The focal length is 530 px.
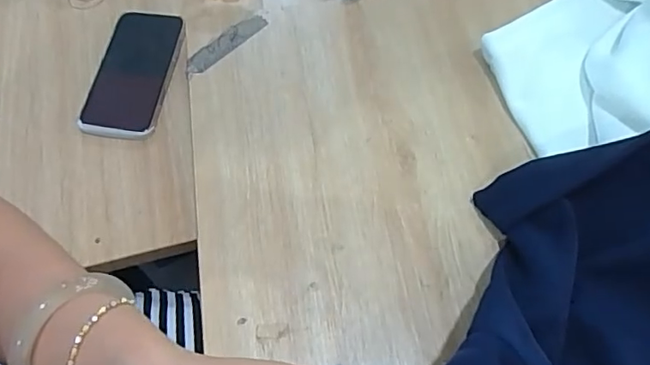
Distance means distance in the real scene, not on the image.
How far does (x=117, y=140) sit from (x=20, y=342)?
29.2 centimetres

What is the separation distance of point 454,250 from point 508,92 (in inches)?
6.58

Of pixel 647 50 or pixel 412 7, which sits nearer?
pixel 647 50

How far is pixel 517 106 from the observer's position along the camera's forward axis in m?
0.505

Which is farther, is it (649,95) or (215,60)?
(215,60)

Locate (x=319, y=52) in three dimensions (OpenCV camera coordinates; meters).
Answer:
(-0.007, -0.133, 0.533)

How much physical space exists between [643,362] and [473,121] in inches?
9.12

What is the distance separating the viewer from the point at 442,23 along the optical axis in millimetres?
551

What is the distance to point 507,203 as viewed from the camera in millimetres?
436

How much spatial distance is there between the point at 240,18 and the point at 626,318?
1.438 feet

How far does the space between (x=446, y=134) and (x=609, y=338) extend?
207mm

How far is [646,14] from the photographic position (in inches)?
19.93

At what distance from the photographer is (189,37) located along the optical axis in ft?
1.777

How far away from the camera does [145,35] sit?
22.90 inches

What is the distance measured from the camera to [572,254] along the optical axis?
409mm

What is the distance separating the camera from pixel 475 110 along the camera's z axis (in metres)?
0.511

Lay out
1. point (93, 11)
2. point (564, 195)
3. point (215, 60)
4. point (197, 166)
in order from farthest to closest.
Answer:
point (93, 11) > point (215, 60) > point (197, 166) > point (564, 195)

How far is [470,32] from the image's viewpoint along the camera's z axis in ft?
1.797

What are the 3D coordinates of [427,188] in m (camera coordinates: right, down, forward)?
(0.088, 0.005, 0.472)

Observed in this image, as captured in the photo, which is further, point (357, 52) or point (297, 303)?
point (357, 52)

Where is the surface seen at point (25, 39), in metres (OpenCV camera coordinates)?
(-0.344, -0.164, 0.581)

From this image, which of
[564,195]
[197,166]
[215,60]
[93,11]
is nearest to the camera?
[564,195]

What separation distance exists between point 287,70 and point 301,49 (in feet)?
0.101
